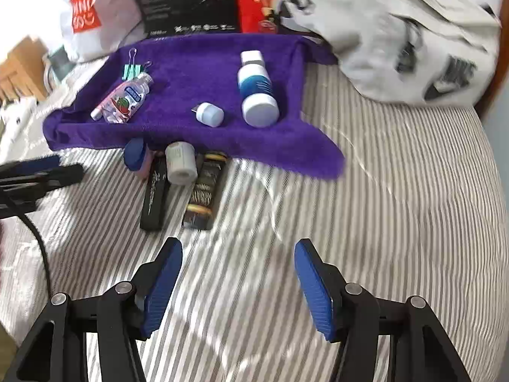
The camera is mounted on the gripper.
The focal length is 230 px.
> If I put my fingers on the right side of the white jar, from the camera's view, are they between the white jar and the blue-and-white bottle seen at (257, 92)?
yes
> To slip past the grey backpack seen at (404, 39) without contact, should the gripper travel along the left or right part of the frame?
left
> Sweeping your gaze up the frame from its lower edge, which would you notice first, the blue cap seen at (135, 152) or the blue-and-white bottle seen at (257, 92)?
the blue cap
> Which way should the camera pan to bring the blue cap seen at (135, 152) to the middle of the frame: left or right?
left
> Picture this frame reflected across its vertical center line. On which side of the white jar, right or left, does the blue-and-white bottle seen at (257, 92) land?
left
